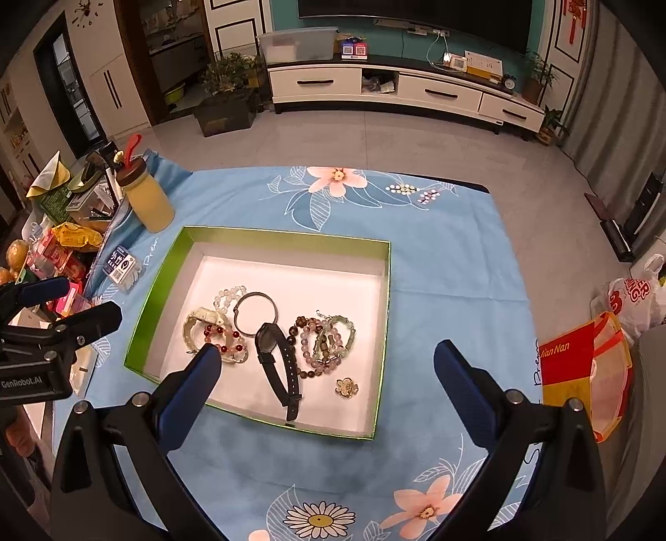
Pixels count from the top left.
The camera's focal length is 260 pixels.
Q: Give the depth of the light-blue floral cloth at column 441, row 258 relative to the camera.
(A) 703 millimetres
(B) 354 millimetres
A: B
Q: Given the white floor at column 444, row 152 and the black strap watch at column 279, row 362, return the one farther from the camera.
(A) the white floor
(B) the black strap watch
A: A
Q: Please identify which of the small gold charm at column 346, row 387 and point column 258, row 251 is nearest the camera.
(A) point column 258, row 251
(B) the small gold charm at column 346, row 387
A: B
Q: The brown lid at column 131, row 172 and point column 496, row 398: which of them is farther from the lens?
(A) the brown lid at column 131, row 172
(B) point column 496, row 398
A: A
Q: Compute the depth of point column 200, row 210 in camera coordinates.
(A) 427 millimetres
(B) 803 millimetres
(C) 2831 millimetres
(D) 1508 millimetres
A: A
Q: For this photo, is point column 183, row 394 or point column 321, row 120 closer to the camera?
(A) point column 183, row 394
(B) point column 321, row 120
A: A
